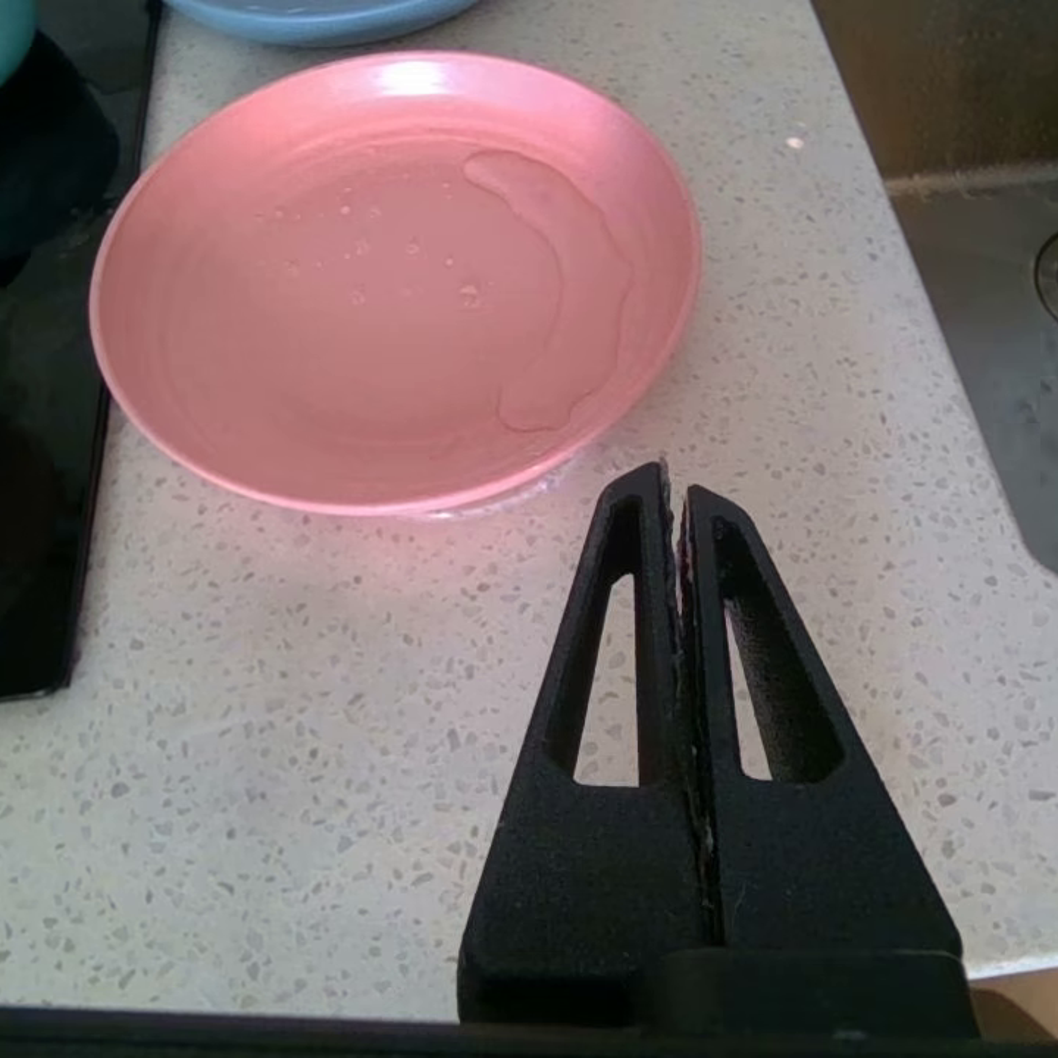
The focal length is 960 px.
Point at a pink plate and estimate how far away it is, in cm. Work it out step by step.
Pixel: (397, 276)
Opposite edges: (93, 283), (697, 283)
Span in pixels = 697 − 93 = 604 px
True span ≈ 20.2 cm
Distance from the camera = focal length × true span ÷ span in pixels = 960 × 20.2 ÷ 604 = 32.1 cm
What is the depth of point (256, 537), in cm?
30.6
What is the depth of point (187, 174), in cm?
36.0
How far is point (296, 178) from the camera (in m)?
0.380
